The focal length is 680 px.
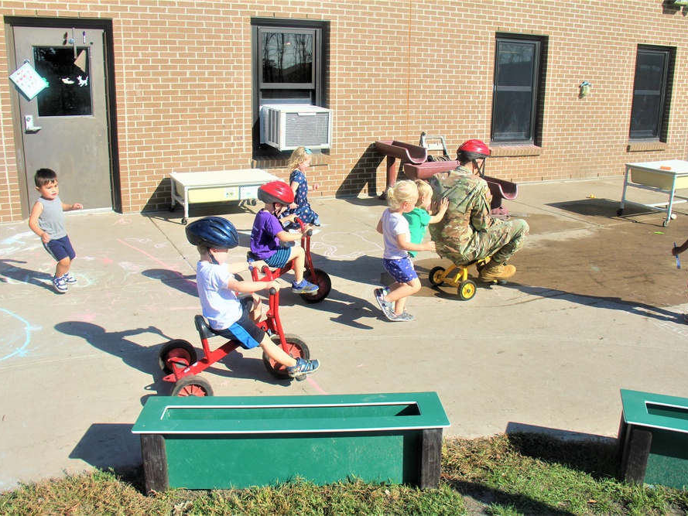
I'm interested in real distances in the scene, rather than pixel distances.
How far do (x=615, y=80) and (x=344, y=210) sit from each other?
22.1ft

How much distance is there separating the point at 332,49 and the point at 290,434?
26.5 ft

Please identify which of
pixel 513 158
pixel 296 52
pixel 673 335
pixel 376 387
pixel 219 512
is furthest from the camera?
pixel 513 158

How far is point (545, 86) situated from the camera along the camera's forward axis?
1255 centimetres

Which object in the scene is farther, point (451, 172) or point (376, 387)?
point (451, 172)

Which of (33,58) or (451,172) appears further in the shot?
(33,58)

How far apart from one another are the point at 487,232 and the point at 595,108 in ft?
26.2

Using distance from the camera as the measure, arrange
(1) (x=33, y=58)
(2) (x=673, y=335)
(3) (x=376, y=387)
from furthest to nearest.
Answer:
1. (1) (x=33, y=58)
2. (2) (x=673, y=335)
3. (3) (x=376, y=387)

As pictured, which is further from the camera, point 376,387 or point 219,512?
point 376,387

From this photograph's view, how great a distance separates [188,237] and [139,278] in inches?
113

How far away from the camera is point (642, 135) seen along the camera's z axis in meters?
14.4

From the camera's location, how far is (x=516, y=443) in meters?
4.18

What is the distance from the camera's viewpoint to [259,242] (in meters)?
5.76

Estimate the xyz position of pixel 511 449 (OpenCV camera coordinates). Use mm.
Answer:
(1004, 1153, 4105)

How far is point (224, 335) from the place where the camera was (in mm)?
4442

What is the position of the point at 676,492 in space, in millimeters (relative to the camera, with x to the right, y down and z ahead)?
(1806, 1273, 3723)

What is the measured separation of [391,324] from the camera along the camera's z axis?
6.06m

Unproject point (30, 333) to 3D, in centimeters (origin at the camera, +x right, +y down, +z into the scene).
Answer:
(-259, 62, 558)

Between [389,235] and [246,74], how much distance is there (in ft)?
16.8

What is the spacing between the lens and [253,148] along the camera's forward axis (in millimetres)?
10419

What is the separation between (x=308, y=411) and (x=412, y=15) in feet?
28.7

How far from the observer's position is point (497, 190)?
9.13 metres

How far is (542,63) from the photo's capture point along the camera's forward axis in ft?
41.3
